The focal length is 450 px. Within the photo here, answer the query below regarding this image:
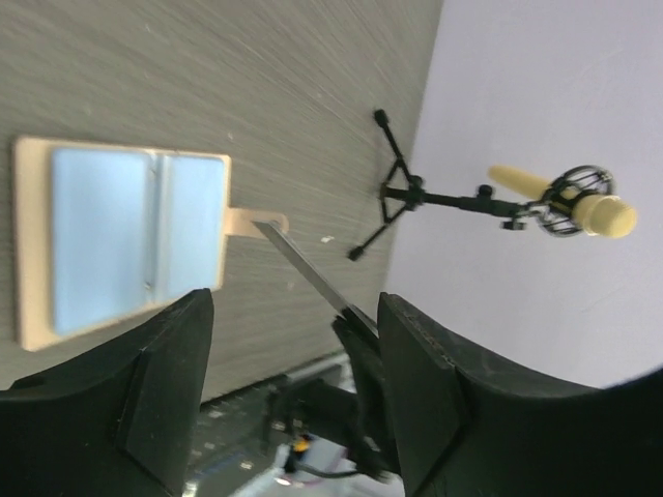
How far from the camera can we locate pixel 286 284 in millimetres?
458

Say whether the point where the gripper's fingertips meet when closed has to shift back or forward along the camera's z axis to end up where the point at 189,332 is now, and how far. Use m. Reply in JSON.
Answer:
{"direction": "back", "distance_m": 0.033}

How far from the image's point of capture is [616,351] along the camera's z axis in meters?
0.69

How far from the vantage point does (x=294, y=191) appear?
43.6 cm

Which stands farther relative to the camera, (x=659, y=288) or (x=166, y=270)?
(x=659, y=288)

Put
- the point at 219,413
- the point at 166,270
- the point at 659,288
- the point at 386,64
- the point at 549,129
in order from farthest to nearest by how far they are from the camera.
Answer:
the point at 549,129 → the point at 659,288 → the point at 386,64 → the point at 219,413 → the point at 166,270

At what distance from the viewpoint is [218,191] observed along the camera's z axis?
12.66 inches

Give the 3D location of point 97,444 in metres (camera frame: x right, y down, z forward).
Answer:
(-0.035, 0.029, 0.064)

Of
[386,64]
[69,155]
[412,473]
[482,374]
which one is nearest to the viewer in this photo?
[482,374]

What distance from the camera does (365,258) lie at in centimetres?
66.6

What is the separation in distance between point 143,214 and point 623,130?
72.2 cm

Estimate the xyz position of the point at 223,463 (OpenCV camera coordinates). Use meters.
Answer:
(-0.101, 0.200, 0.408)

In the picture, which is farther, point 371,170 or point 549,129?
point 549,129

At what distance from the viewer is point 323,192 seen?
0.50 meters

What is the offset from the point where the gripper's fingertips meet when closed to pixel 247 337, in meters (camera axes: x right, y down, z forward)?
(-0.065, 0.063, 0.260)

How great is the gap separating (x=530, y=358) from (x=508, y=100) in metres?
0.43

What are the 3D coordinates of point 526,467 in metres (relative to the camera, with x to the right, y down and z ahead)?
(0.025, 0.028, 0.058)

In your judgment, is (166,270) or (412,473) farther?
(166,270)

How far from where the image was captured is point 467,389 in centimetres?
7.4

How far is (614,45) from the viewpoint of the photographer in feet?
2.34

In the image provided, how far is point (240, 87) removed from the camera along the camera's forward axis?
1.087 ft

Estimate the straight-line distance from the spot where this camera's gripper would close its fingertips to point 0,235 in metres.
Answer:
0.15

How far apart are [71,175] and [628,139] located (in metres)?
0.76

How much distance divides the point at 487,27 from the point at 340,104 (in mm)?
453

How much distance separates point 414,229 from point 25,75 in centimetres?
67.7

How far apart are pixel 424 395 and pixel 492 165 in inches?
28.97

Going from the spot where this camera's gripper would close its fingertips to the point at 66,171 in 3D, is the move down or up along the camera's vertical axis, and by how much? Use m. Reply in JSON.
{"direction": "up", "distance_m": 0.057}
